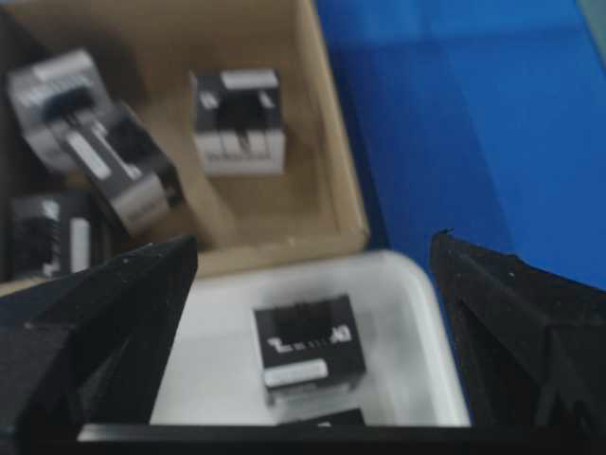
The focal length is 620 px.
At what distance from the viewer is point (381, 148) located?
0.454 m

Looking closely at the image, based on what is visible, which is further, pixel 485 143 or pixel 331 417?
pixel 485 143

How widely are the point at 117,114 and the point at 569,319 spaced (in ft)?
1.176

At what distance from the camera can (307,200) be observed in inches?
17.29

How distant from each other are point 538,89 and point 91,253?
35.3 centimetres

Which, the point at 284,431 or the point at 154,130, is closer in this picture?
the point at 284,431

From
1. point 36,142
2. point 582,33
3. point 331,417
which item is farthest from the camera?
point 582,33

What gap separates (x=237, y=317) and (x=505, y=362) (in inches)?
11.02

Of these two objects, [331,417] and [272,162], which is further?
[272,162]

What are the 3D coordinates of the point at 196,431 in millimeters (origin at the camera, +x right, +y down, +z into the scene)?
(-12, 23, 72)

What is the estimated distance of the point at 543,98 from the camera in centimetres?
47.7

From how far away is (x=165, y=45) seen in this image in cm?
47.6

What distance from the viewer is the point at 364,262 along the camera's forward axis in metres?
0.383

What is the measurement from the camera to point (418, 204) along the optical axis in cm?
43.7

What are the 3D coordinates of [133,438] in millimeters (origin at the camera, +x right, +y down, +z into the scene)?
(-19, 24, 72)

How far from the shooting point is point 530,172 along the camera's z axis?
45.1 centimetres

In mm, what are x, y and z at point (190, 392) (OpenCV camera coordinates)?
(-67, 97, 383)

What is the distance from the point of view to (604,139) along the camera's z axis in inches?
18.30

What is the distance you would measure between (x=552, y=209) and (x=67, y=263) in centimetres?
32.9

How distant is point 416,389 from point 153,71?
0.302m

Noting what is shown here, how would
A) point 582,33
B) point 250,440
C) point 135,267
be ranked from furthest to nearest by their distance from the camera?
point 582,33
point 135,267
point 250,440

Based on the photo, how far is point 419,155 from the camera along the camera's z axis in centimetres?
45.3

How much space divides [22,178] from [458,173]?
30.2 cm
